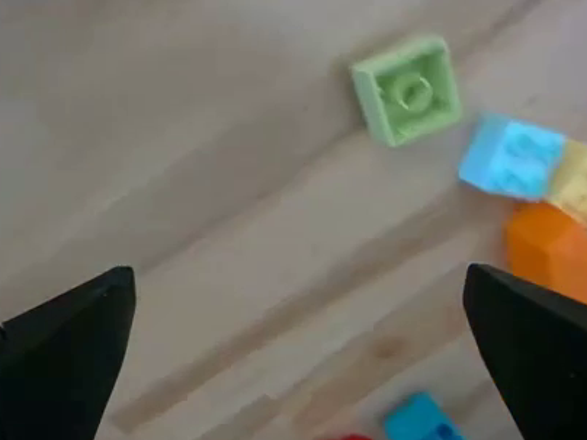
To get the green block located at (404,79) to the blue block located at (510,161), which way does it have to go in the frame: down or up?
down
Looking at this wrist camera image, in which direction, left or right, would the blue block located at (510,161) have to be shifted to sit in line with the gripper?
left
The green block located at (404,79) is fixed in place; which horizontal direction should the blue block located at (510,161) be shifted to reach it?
left
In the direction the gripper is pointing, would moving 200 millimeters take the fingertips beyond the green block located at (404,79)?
Yes
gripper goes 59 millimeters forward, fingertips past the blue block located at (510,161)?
No
